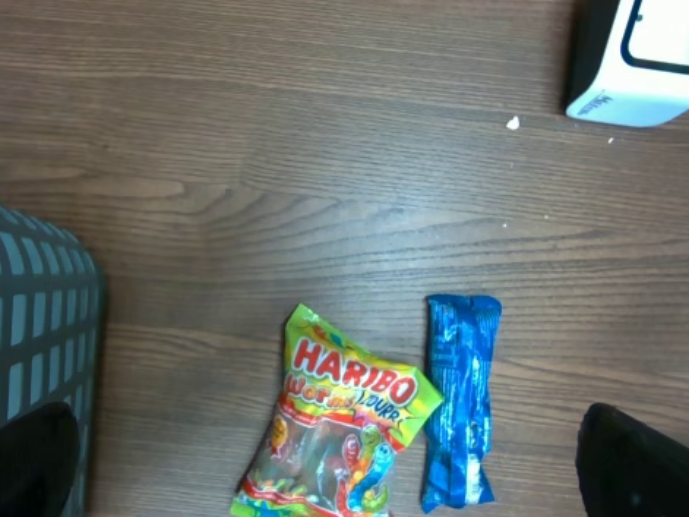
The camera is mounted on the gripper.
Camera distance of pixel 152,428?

Roughly 39.4 cm.

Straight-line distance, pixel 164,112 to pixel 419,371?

Looks like 30.2 cm.

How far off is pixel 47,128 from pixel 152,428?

Somewhere around 27.0 cm.

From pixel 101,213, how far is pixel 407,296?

27.0 cm

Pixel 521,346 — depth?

Close to 42.3 cm.

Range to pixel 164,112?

39.7 cm from the camera.

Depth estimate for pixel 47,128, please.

38.8 cm from the camera.

